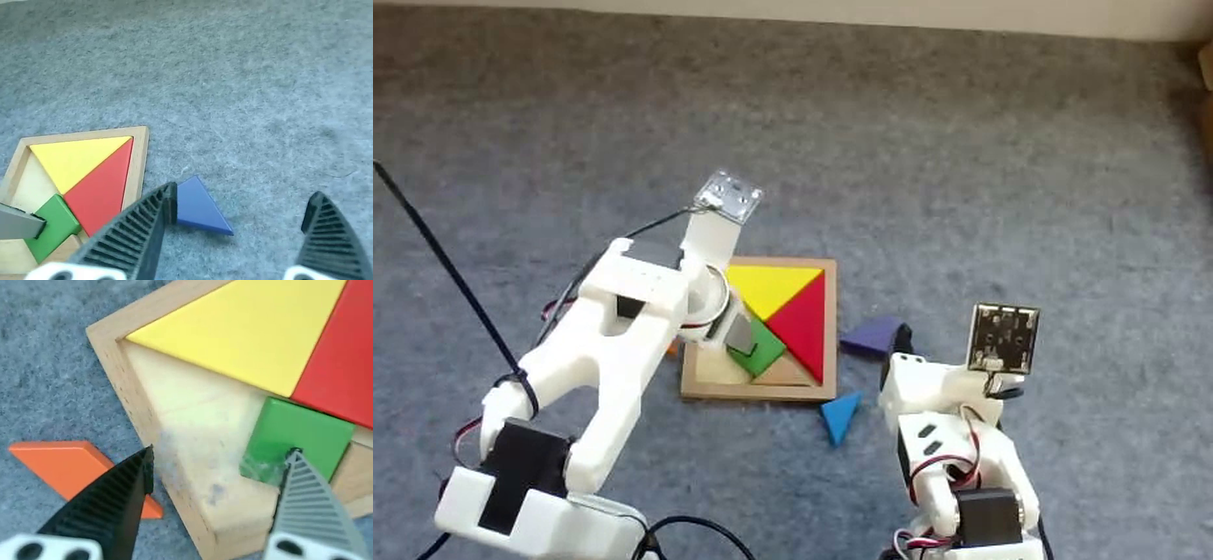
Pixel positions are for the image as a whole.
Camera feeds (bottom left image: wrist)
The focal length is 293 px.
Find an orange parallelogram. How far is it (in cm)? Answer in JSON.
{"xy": [72, 465], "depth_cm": 13.0}
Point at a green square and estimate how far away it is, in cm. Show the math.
Pixel: (296, 438)
Endpoints: (252, 434), (339, 463)
Size in pixels = √((339 − 252)² + (463 − 434)²) = 92 px
Actual size ≈ 3.6 cm
Distance = focal length × actual size / size in pixels = 293 × 3.6 / 92 = 11.5 cm
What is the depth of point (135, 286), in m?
0.12
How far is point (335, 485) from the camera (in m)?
0.12
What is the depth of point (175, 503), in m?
0.13
